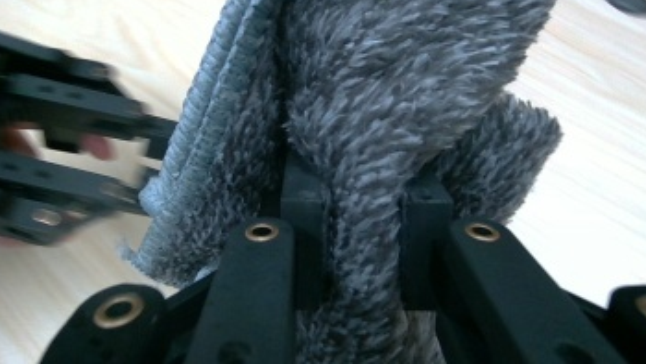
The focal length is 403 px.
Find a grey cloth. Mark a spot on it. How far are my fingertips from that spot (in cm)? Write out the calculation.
Where the fingertips would meet: at (346, 165), depth ≈ 11.2 cm
Grey cloth: at (403, 60), depth ≈ 7.5 cm
Forward = object depth − fingertip depth = 7.5 − 11.2 = -3.7 cm
Right of the fingertips ≈ 0.8 cm
Down from the fingertips ≈ -2.2 cm
Straight-line distance = √(forward² + right² + down²) = √((-3.7)² + 0.8² + (-2.2)²) = 4.4 cm
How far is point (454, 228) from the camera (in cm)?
7.1
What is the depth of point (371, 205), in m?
0.076
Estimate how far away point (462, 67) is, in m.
0.073
